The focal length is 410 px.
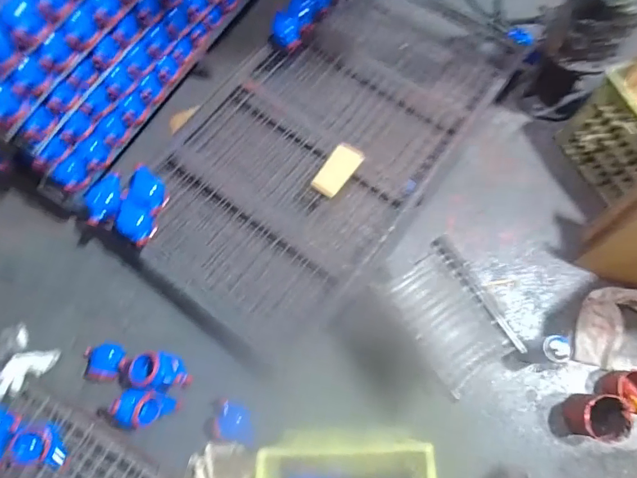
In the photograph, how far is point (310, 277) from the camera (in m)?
1.132

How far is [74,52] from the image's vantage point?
100.3 centimetres

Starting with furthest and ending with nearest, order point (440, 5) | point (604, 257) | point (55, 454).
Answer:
point (440, 5)
point (604, 257)
point (55, 454)

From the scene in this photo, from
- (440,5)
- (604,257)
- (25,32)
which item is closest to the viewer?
(25,32)

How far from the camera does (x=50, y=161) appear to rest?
43.06 inches

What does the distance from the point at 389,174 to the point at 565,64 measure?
556 mm

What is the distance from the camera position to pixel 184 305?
1236 millimetres

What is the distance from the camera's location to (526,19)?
4.029 ft

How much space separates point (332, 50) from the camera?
1303 mm

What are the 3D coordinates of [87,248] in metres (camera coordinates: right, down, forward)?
(-0.693, 0.028, 1.285)

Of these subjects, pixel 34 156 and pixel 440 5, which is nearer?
pixel 34 156

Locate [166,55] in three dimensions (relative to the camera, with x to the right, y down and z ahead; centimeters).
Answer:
(-43.2, -52.3, 120.4)

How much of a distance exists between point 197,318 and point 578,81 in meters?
1.349

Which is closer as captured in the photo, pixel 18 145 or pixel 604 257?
pixel 18 145

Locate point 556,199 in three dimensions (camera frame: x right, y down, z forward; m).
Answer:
(0.769, -0.127, 1.297)

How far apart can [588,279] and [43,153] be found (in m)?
1.488

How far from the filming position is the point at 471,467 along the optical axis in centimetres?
103.0

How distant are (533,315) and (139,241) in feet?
3.564

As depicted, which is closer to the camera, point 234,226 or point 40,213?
point 234,226

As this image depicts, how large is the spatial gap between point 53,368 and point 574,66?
165.1 cm

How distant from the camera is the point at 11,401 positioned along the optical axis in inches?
41.06

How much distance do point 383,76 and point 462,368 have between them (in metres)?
0.873

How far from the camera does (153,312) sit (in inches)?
49.44
